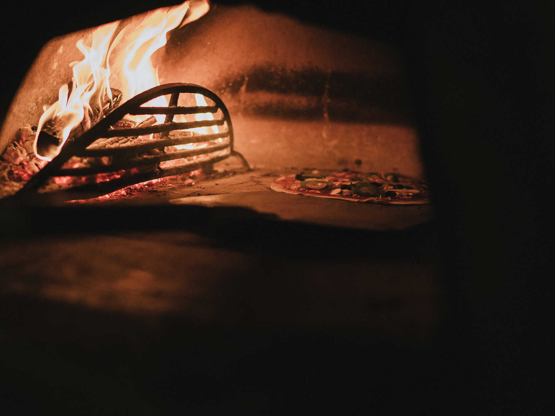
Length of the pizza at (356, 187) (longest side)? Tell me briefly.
close to 293 mm
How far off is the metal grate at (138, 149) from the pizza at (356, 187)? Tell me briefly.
Just about 398 mm.
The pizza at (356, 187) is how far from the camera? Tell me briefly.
Approximately 755 mm.
